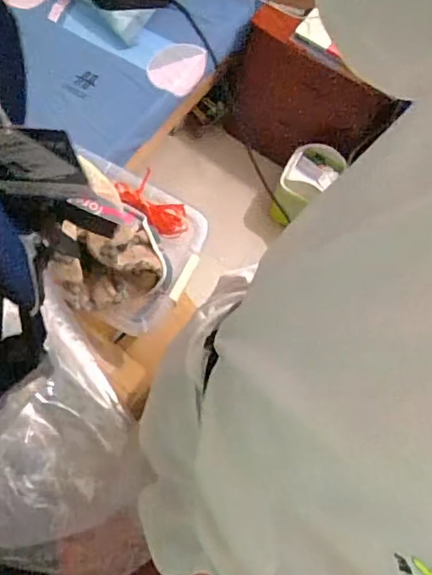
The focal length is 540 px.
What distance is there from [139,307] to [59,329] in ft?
0.467

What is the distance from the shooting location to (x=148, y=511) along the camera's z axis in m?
0.590

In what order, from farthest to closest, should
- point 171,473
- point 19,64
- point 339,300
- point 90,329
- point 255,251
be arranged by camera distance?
1. point 255,251
2. point 19,64
3. point 90,329
4. point 171,473
5. point 339,300

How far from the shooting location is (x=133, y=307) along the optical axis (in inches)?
33.18

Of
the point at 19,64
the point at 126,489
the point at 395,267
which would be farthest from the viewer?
the point at 19,64

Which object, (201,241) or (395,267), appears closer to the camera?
(395,267)

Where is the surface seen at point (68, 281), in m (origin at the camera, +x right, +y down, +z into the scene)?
(-0.224, -0.013, 0.795)

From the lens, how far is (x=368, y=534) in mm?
275

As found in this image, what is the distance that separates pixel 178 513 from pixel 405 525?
316 millimetres

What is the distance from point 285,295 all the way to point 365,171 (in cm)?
10.6

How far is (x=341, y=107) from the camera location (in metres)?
1.896

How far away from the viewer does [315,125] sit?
1941 millimetres

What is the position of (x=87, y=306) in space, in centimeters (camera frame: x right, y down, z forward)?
(-19.9, 2.4, 81.9)

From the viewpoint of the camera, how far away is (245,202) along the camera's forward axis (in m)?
1.978

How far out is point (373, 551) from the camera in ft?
0.891

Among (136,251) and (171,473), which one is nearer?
(171,473)

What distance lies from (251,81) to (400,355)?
166.1 centimetres

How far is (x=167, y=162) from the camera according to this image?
188.9 cm

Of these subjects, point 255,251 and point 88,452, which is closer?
point 88,452

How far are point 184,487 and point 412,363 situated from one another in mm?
306

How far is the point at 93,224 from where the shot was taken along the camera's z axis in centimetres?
58.6

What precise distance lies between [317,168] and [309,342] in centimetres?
139.6

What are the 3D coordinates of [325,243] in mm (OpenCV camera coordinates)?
(75, -34, 384)
